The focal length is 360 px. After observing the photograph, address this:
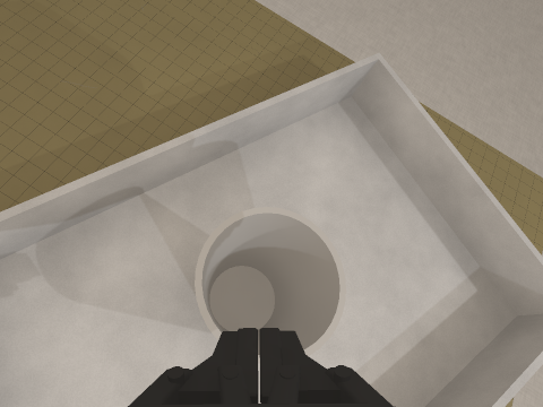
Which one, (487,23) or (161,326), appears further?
(487,23)

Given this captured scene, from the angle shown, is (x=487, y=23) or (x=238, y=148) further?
(x=487, y=23)

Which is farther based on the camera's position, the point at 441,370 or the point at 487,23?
the point at 487,23

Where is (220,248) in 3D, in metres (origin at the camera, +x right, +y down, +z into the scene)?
(-0.025, 0.022, 0.177)

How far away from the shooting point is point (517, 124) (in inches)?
61.27

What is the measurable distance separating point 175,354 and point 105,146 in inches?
5.68

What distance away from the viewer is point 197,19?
30.3 centimetres

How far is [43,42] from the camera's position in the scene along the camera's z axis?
26.0 centimetres

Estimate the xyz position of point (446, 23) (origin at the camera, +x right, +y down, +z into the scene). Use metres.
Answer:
(0.791, -0.818, 1.682)

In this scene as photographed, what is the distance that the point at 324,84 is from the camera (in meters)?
0.252

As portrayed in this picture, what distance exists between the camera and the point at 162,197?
239 millimetres

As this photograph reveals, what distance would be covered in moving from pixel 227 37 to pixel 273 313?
0.226m

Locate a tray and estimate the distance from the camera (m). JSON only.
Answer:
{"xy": [141, 226], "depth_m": 0.229}

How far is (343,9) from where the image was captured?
5.078 ft

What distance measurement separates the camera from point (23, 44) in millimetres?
256

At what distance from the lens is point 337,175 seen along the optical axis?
0.279 m

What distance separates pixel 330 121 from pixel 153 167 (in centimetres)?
15.2

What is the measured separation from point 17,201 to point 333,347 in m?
0.218
